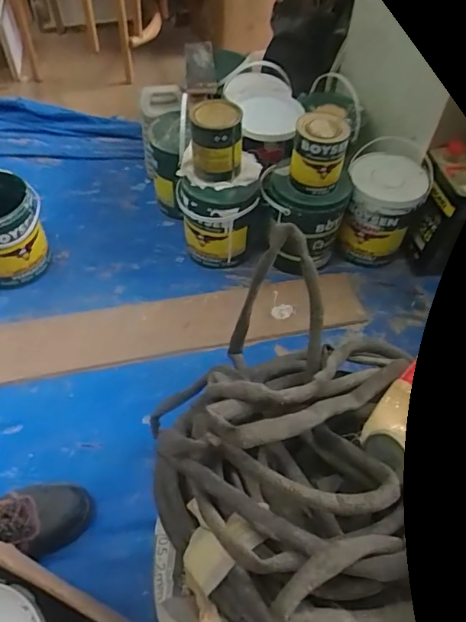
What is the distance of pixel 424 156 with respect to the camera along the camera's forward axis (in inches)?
43.81

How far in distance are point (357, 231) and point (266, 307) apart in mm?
275

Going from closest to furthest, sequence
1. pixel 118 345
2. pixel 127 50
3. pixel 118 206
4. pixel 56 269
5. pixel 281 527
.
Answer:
pixel 281 527, pixel 118 345, pixel 56 269, pixel 118 206, pixel 127 50

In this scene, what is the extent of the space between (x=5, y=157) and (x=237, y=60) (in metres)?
0.701

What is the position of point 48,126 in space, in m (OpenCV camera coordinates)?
(-0.548, -0.548, 1.445)

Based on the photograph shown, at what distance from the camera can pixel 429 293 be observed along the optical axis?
46.11 inches

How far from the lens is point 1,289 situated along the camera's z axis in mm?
1106

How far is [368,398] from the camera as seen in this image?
59.2cm

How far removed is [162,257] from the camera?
119.6 cm

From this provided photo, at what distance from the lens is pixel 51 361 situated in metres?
0.990

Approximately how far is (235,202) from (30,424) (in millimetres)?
595

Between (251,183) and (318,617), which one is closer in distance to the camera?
(318,617)

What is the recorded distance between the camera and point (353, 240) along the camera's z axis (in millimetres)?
1154

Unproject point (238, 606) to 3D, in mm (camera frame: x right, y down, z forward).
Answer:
(5, 263, 433)

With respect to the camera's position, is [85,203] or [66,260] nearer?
[66,260]

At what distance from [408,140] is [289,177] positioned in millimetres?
298

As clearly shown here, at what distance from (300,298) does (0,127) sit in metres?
1.039

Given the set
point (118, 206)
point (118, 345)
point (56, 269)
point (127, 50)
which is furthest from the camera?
point (127, 50)

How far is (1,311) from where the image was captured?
1.064 metres

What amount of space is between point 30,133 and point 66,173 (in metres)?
0.207

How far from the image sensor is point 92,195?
1.338 meters

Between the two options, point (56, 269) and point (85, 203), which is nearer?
point (56, 269)

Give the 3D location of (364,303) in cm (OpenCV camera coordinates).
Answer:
(32.1, -1.8, 118.7)
